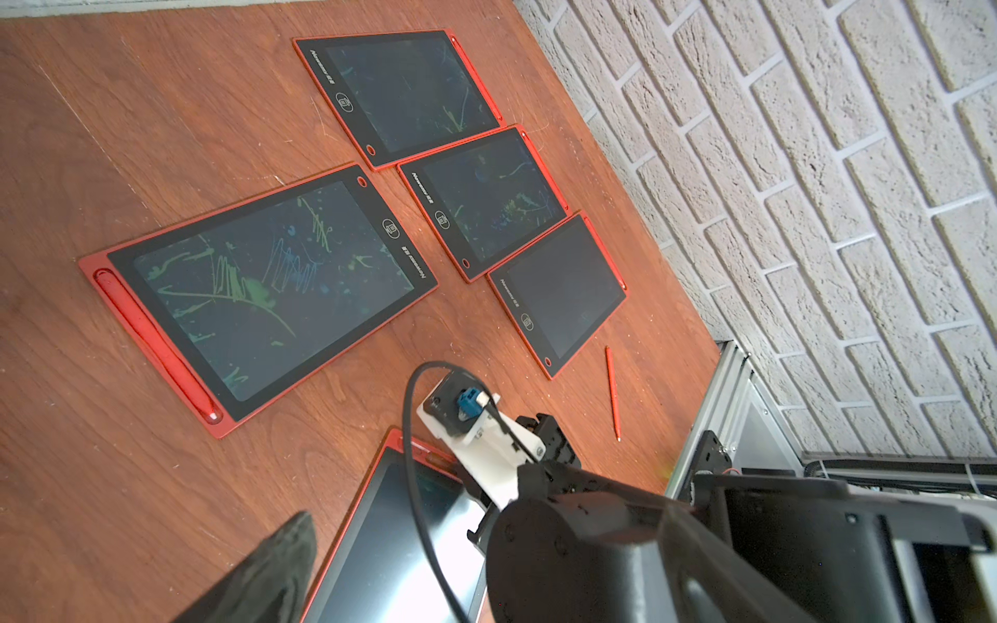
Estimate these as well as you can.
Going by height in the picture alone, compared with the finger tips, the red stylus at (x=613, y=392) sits higher.
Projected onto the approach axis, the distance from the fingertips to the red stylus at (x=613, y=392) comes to 30.6 cm.
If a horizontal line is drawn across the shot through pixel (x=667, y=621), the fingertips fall above it.
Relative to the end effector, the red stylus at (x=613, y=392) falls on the right.
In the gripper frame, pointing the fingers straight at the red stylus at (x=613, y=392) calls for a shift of 16.0 cm to the right and 19.8 cm down.
